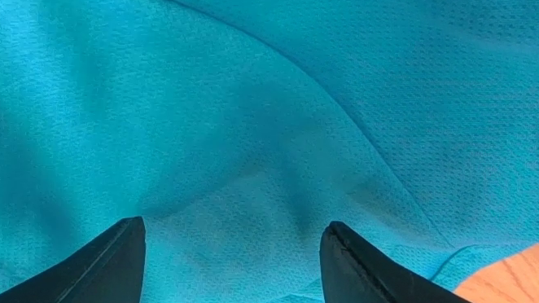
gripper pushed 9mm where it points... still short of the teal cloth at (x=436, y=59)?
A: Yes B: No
A
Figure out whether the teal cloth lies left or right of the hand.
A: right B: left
A
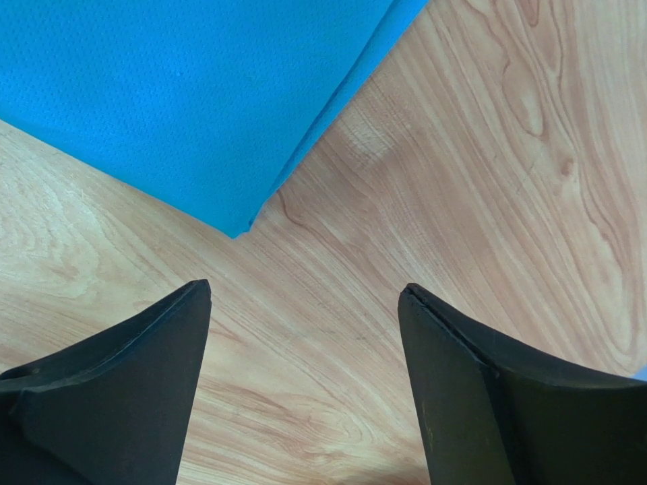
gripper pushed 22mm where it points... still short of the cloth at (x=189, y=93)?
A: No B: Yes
B
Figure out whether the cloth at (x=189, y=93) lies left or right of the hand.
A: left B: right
A
